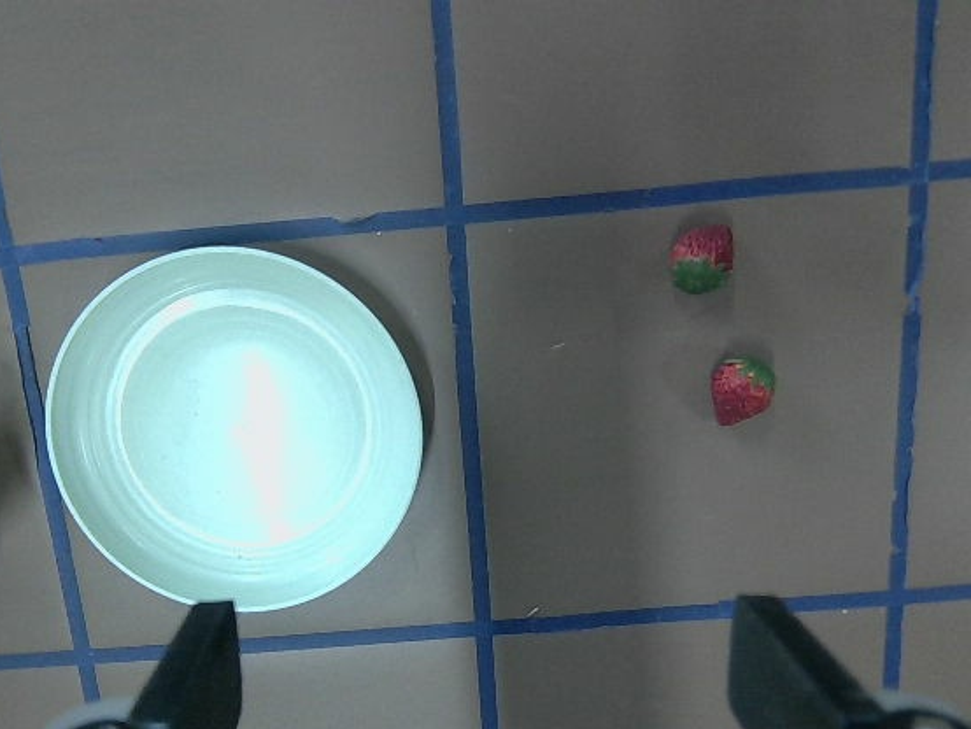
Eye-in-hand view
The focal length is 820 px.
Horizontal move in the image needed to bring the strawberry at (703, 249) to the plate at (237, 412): left.
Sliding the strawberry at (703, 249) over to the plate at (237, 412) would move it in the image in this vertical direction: down.
